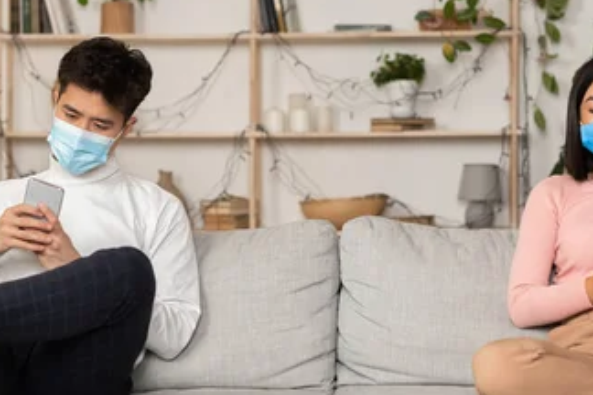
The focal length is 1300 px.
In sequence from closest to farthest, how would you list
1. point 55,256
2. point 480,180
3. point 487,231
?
point 55,256 → point 487,231 → point 480,180

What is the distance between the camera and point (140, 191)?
8.93 feet

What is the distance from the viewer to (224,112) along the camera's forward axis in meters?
5.13

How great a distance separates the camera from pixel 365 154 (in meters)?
5.08

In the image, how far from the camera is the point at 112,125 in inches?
104

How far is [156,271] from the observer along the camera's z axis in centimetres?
270

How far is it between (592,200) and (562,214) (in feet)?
0.23

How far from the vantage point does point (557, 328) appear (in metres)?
2.64

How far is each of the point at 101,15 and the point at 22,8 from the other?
30 cm

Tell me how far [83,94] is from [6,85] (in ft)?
8.89

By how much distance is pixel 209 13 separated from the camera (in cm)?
512

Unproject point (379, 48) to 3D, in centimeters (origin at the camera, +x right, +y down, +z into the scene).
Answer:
(32, -58, 505)

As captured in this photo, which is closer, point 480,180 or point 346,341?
point 346,341

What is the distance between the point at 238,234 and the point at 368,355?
417mm

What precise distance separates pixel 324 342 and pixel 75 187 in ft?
2.06

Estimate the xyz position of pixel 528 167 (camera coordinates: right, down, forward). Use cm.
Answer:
(89, -12, 497)

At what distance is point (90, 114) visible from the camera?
2.60m

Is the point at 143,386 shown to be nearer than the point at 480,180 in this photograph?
Yes

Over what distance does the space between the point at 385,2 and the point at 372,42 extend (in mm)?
165

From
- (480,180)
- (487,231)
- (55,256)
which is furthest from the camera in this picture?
(480,180)

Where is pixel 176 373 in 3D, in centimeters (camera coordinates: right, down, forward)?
(-25, 37, 274)

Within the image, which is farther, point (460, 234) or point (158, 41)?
point (158, 41)

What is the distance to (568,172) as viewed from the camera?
2.84 m
